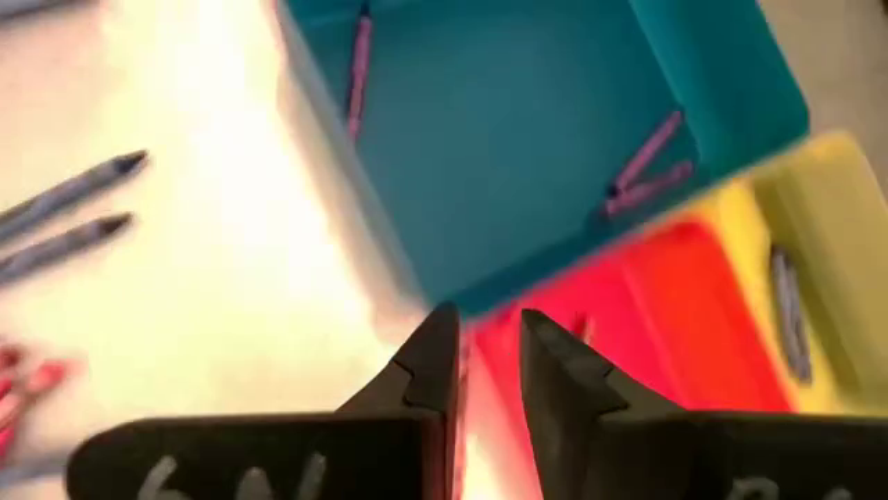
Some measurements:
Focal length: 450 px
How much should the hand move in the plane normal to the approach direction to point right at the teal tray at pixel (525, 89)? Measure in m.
right by 0.037 m / up by 0.052 m
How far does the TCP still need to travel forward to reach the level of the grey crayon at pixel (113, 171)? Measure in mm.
106 mm
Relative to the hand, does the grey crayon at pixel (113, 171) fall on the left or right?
left
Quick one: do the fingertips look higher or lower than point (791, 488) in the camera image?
higher
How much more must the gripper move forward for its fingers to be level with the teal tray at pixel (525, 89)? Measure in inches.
7.8 in
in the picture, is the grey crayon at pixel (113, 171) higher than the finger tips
yes
